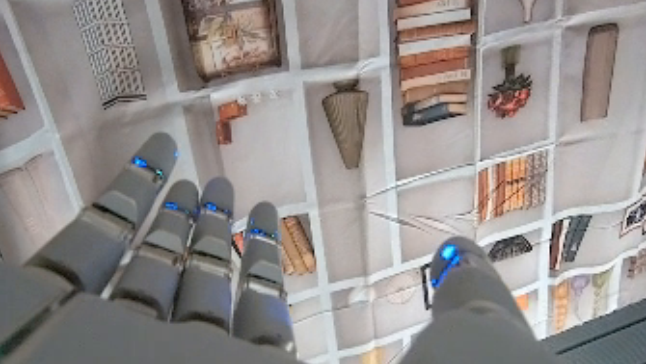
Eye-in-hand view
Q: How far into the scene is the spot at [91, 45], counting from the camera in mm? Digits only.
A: 577
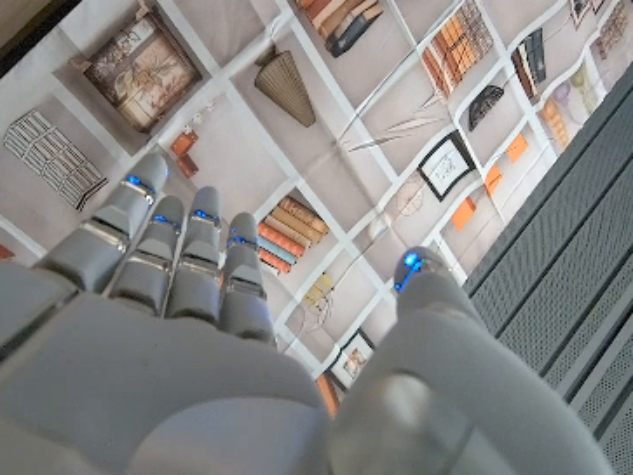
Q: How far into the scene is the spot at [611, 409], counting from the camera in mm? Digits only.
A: 1242
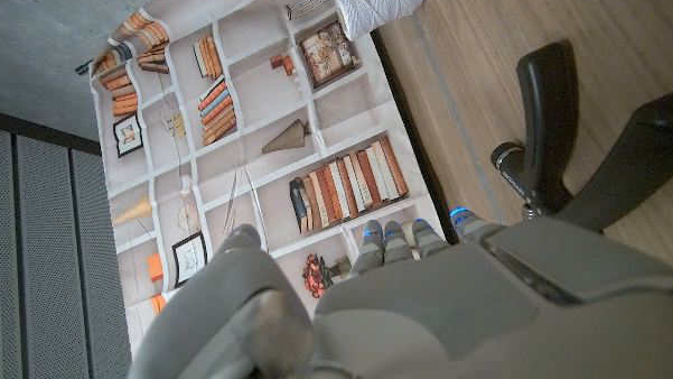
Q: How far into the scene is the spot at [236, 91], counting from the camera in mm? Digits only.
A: 687
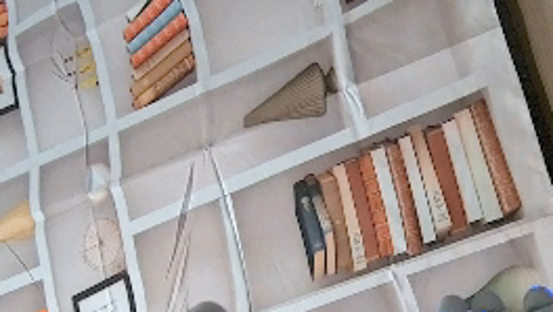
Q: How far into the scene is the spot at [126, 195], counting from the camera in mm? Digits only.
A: 704
